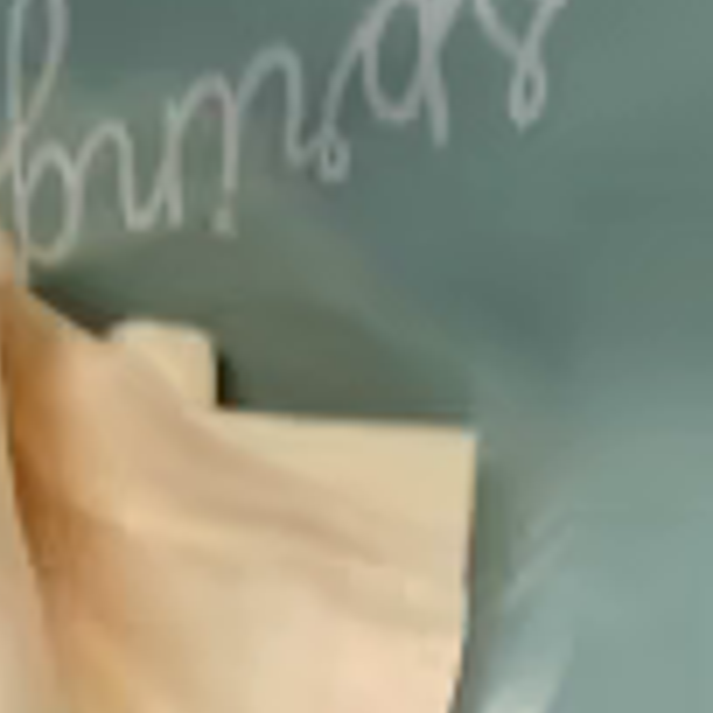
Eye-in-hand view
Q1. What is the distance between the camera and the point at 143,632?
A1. 24.7cm.

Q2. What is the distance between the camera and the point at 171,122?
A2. 22.8cm.

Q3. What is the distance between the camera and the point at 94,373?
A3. 23.4cm.

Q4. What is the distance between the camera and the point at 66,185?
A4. 24.1cm.

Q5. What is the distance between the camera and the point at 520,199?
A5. 20.7cm.

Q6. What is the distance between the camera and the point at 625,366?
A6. 20.8cm.

